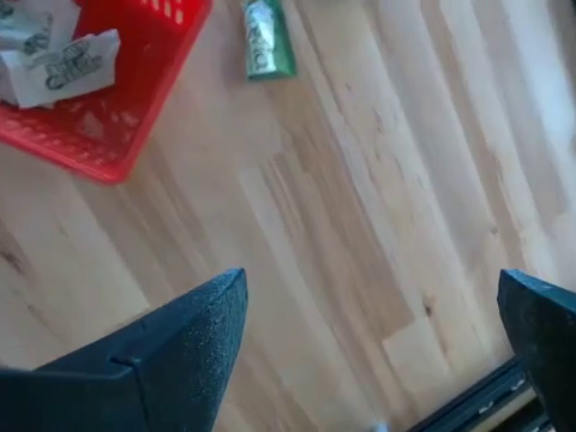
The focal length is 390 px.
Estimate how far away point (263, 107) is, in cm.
26.4
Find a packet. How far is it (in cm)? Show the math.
Position in the image: (55, 76)
Opposite edges: (60, 50), (70, 98)
Apparent span = sqrt((70 - 60)**2 + (98 - 50)**2) = 49 px
Real span ~ 2.6 cm
Depth = focal length * real span / apparent span = 390 * 2.6 / 49 = 20.7 cm
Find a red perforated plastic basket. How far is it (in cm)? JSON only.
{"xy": [88, 133], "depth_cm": 23.2}
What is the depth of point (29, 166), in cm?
22.7
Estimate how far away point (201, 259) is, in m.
0.26
